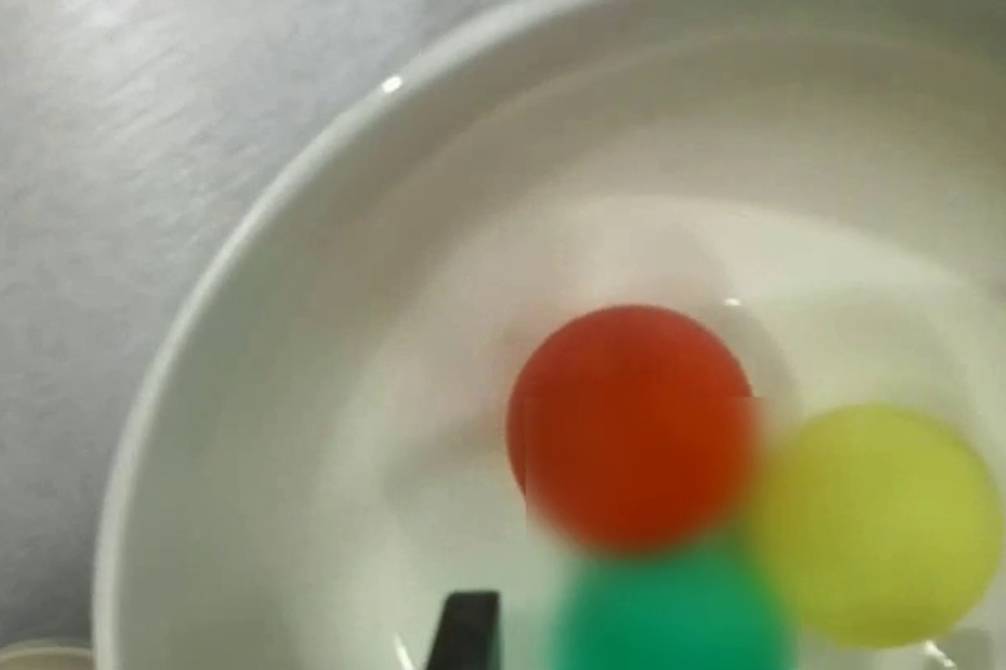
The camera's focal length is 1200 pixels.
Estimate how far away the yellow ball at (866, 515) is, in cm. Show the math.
Actual span ≈ 4.1 cm
Edges: (794, 436), (960, 617)
Span in the image = sqrt((960 - 794)^2 + (617 - 436)^2) = 246 px
Distance = focal length * actual span / span in the image = 1200 * 4.1 / 246 = 20.0 cm
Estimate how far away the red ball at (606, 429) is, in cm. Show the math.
Actual span ≈ 4.1 cm
Edges: (507, 429), (755, 429)
Span in the image = 755 - 507 = 248 px
Distance = focal length * actual span / span in the image = 1200 * 4.1 / 248 = 19.8 cm
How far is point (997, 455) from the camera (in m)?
0.212
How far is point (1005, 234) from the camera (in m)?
0.186
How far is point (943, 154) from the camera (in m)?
0.173
